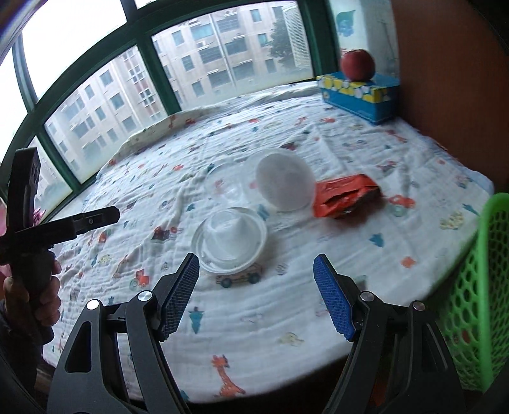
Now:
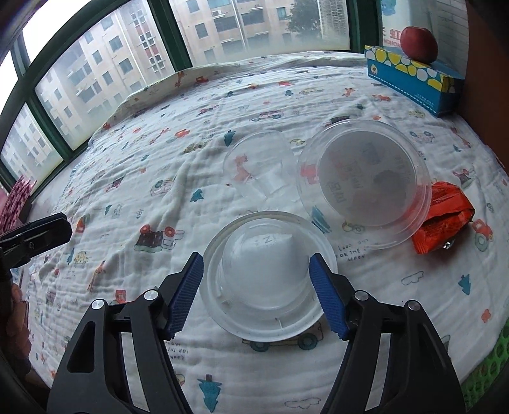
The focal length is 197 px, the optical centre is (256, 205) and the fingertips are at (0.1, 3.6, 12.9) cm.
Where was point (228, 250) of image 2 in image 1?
[205, 230]
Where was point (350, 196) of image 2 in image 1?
[275, 193]
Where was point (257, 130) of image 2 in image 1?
[229, 161]
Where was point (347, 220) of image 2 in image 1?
[279, 209]
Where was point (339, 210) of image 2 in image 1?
[273, 203]
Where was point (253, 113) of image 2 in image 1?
[228, 149]
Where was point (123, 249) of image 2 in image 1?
[142, 244]
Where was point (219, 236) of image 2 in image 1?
[203, 224]
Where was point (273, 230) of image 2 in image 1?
[230, 216]
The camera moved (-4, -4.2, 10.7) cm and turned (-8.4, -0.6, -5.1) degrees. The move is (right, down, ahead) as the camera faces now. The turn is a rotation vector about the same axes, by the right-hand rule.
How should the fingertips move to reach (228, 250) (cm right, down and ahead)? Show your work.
In image 1: (205, 230)
Lens distortion: small
With the camera's turn undone = (205, 230) rotated by (8.4, 0.6, 5.1) degrees = (207, 197)
Shift in y = 197 - 250 = -53 px
Pixels from centre = 197 - 205 = -8 px
Depth = (focal length · move down - pixels from centre · move ahead) / shift = (197 · (-4.2) - (-8) · 10.7) / (-53) = (-827.4 - (-85.6)) / (-53) = -741.8 / (-53) = 14.0 cm
Right of the camera = (x - centre x) · depth / focal length = (228 - 256) · 14.0 / 197 = -2.0 cm
Down from the camera = (y - centre y) · depth / focal length = (250 - 205) · 14.0 / 197 = 3.2 cm
From the fingertips = (right, down, depth) - fingertips = (-2.0, 3.2, 14.0) - (0.1, 3.6, 12.9) = (-2.1, -0.4, 1.1) cm
Between the fingers? maybe
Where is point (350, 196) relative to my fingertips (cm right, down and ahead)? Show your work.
In image 1: (275, 193)
Lens distortion: too large to triangulate
Estimated depth ≈ 13.5 cm
Right of the camera ≈ 7.0 cm
Down from the camera ≈ -0.7 cm
From the fingertips = (right, down, depth) - fingertips = (7.0, -0.7, 13.5) - (0.1, 3.6, 12.9) = (6.9, -4.3, 0.6) cm
Between the fingers? no
